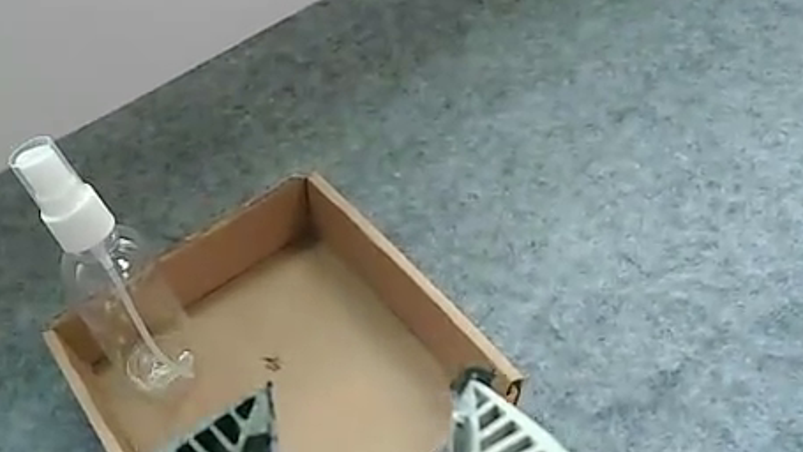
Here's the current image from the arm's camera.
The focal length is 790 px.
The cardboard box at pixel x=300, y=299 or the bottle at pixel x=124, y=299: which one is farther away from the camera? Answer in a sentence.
Between the bottle at pixel x=124, y=299 and the cardboard box at pixel x=300, y=299, the one that lies farther from the camera is the cardboard box.

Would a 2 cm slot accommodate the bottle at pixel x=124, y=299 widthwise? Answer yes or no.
No.

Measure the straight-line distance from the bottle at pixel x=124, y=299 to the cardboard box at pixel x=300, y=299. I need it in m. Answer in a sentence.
The straight-line distance between the bottle at pixel x=124, y=299 and the cardboard box at pixel x=300, y=299 is 0.105 m.

